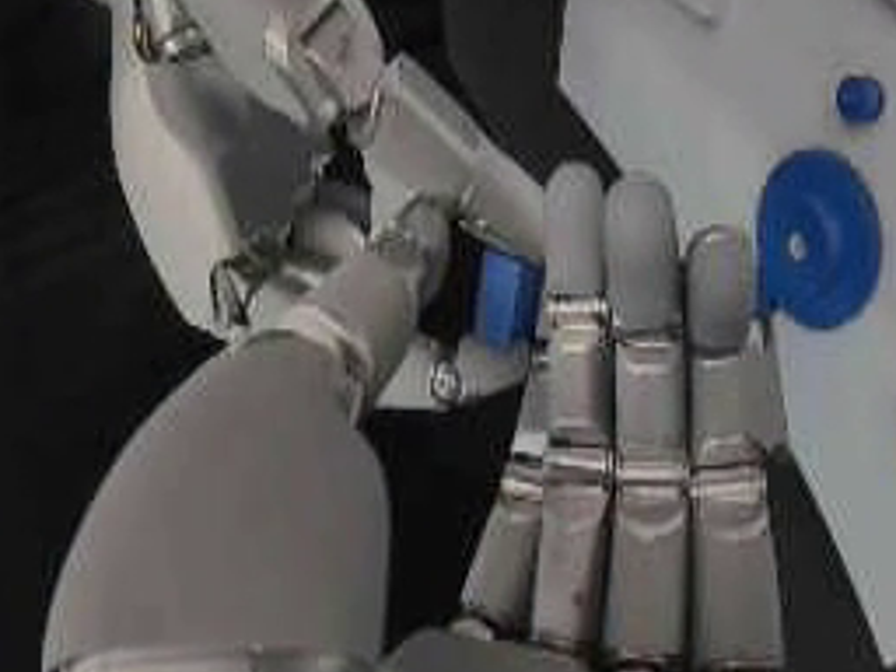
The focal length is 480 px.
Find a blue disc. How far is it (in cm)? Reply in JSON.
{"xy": [817, 218], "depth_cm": 14.2}
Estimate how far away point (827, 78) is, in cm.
13.2
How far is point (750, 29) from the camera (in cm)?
16.1
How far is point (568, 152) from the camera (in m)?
0.390
